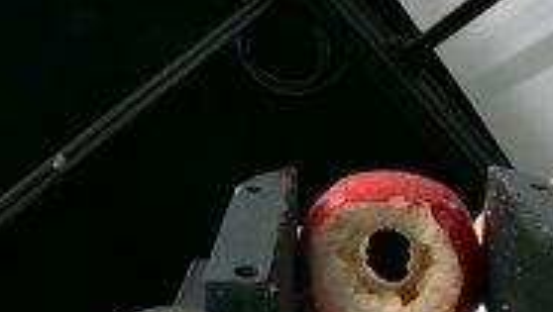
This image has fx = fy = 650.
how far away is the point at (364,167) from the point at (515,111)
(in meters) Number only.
0.47

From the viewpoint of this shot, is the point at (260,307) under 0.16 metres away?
Yes

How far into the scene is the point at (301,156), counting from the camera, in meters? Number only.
1.56

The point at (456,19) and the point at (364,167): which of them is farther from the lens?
point at (364,167)

